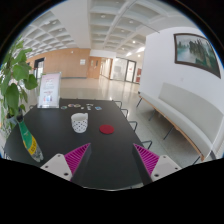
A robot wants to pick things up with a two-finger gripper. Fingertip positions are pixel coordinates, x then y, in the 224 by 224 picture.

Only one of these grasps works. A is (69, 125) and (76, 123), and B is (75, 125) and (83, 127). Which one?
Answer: A

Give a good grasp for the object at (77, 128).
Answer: [[71, 125], [88, 123]]

